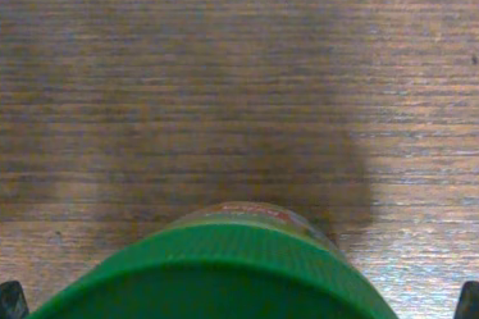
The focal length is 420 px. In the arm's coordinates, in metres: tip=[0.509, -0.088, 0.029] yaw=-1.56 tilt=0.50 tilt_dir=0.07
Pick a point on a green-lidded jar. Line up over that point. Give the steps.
Green-lidded jar: pixel (231, 300)
Where the gripper would land: (247, 269)
Offset right in the picture ≈ 0.000 m
Offset up in the picture ≈ 0.014 m (measured in the arm's xy plane; from this camera angle, the point appears below the landing spot)
Picture right, in the arm's axes = (cos(yaw), sin(yaw)) = (cos(-1.56), sin(-1.56)) = (0.011, -1.000)
Picture up, in the arm's axes = (-sin(yaw), cos(yaw)) = (1.000, 0.011)
Move = offset right × picture right + offset up × picture up = 0.000 × (0.011, -1.000) + 0.014 × (1.000, 0.011) = (0.014, 0.000) m
Goal = tip + move = (0.509, -0.088) + (0.014, 0.000) = (0.523, -0.088) m
Distance to move = √(0.014² + 0.000²) = 0.014 m
Lined up to begin with (within 0.02 m)? 0.014 < 0.02, so yes
